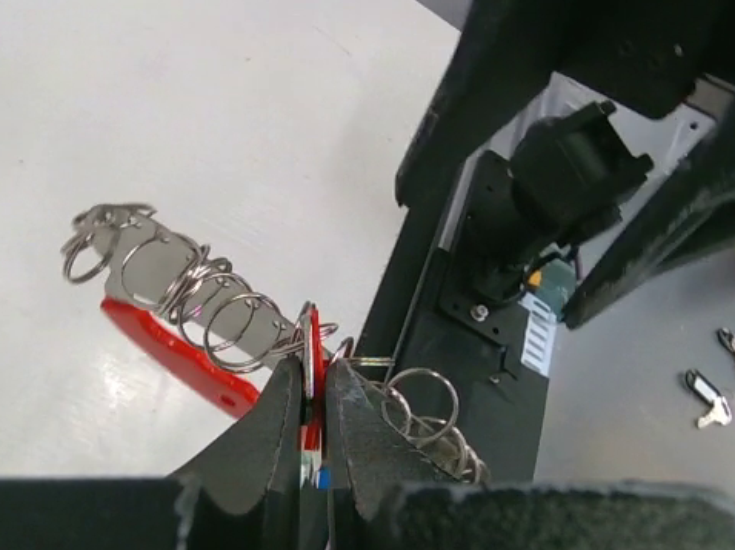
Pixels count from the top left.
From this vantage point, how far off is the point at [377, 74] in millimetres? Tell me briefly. Maybe 582mm.
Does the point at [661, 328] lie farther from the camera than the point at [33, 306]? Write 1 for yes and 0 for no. 1
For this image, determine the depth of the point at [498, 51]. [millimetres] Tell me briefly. About 167mm from the camera.
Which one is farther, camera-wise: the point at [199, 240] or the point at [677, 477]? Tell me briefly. That would be the point at [677, 477].
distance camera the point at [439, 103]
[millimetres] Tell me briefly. I'd estimate 170mm.
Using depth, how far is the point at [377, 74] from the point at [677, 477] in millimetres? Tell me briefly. About 450mm, straight-line.
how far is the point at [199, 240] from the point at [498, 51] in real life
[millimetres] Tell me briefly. Roughly 293mm in a straight line.
